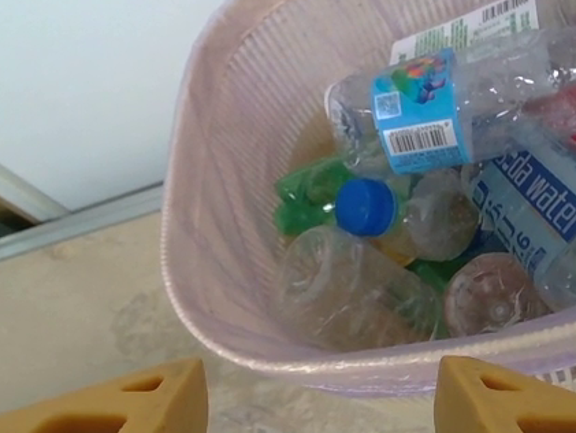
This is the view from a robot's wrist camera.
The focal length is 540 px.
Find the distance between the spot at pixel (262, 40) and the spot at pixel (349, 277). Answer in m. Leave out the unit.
0.159
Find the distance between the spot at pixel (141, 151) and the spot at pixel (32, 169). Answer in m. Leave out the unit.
0.177
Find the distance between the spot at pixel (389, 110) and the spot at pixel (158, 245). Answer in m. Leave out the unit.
0.498
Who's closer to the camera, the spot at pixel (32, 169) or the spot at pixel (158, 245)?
spot at pixel (158, 245)
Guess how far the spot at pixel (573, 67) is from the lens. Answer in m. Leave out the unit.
0.234
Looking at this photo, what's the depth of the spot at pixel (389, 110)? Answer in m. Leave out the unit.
0.247
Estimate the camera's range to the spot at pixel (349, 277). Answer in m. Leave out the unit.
0.268
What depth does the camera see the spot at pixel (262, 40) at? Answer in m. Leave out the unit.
0.329
